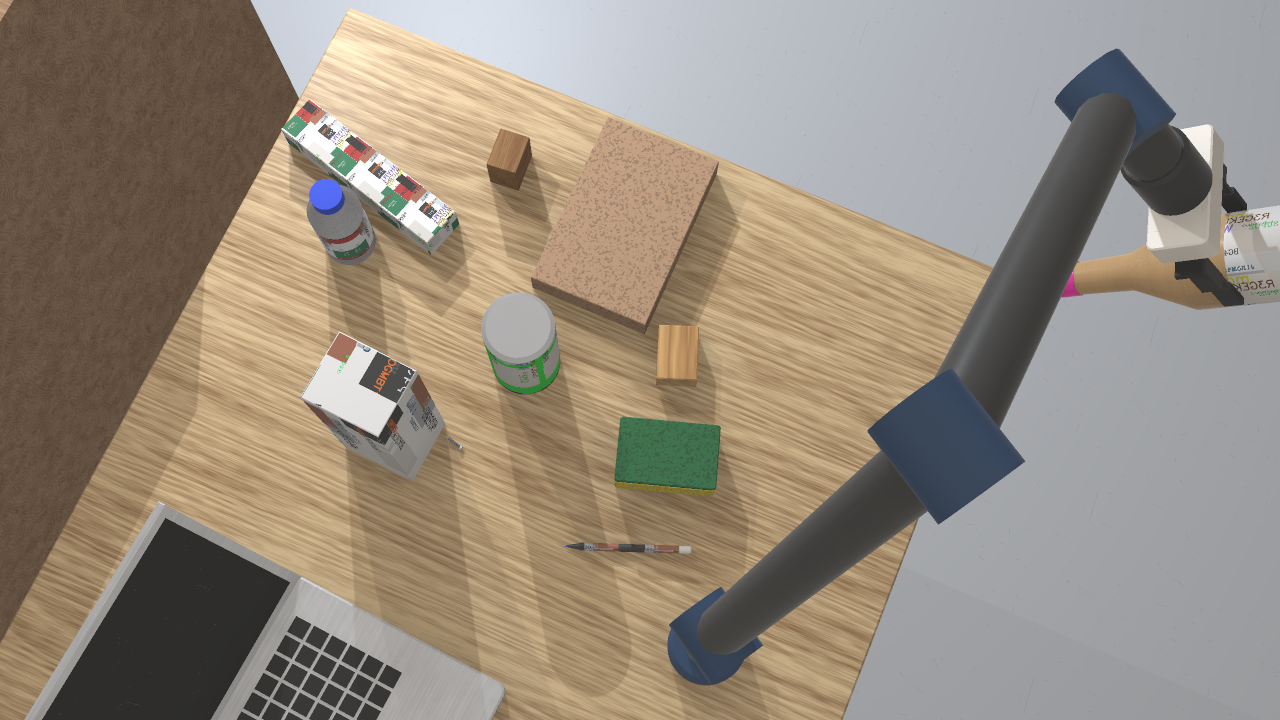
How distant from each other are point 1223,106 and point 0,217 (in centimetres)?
191.7

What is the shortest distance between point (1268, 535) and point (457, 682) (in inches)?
56.62

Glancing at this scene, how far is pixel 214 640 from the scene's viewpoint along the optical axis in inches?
46.90

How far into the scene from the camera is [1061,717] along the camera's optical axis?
204.2cm

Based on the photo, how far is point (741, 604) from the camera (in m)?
0.987

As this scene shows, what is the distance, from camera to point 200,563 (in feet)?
3.764

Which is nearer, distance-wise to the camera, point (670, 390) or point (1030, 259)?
point (1030, 259)

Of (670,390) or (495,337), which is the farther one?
(670,390)

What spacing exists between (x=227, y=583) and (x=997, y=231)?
147.8cm

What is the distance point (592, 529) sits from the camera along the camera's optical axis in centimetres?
129.1

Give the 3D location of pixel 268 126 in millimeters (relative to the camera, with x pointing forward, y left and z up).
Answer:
(1736, 471, 296)

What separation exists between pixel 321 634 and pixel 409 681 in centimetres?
9.2

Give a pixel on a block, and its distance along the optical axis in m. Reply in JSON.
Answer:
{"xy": [677, 355], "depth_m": 1.311}

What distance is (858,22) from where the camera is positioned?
2.346m

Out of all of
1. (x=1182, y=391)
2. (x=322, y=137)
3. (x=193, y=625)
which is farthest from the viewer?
(x=1182, y=391)

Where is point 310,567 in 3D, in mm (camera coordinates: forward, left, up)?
(1277, 307, -193)

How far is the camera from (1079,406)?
2171 mm

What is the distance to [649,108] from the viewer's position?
2.297m
